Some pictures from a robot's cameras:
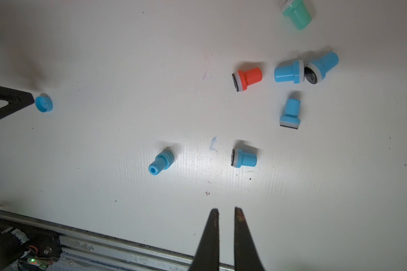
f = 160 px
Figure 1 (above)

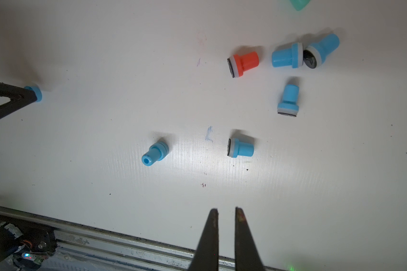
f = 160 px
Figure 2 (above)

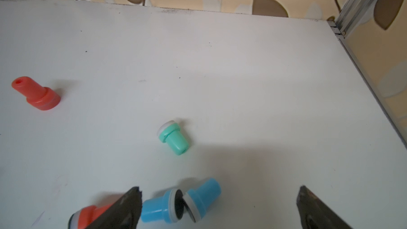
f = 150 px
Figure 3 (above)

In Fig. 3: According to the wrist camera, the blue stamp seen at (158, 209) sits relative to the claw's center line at 40 millimetres down.
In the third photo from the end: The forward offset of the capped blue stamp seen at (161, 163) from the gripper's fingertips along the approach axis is 135 millimetres.
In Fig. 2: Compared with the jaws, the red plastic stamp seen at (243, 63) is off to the right.
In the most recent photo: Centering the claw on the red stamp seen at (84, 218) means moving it 110 millimetres left and 39 millimetres down.
